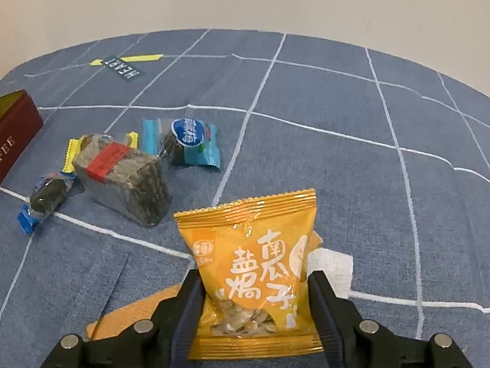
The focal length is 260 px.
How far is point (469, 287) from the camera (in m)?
0.12
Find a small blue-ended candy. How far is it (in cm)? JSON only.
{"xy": [46, 196], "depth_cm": 13.8}
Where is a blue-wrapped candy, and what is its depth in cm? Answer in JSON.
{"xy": [184, 141], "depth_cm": 15.9}
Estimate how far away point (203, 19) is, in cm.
34.9
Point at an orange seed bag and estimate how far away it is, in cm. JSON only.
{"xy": [252, 266], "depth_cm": 11.0}
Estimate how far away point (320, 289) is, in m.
0.10
